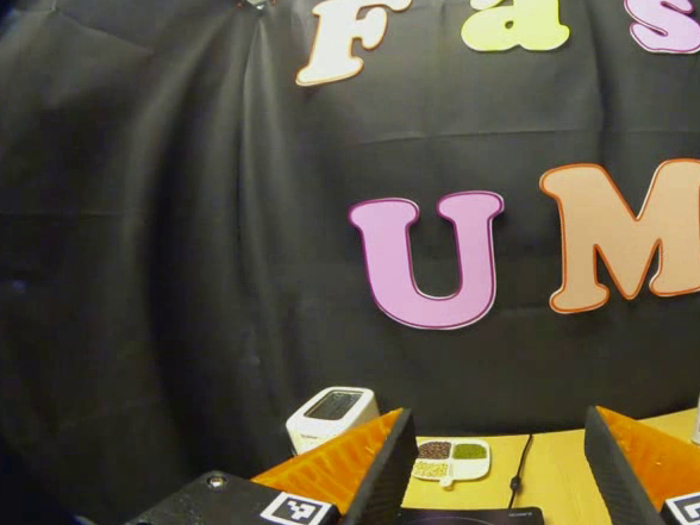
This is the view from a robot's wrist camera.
Prompt: does the point at 410,29 sit closer to the lens than the point at 654,320 does
Response: No.

Prompt: hey which is further back, the point at 530,457 or the point at 223,344
Response: The point at 223,344.

Prompt: How far into the scene is the point at 425,374, counting from the camera, in cm?
Response: 76.5 centimetres.

Prompt: Let me know whether the point at 495,0 is farther from the camera than 100 centimetres.
Response: No.

Prompt: What distance separates the point at 282,223 from the camera, in cm?
Response: 84.3 centimetres.

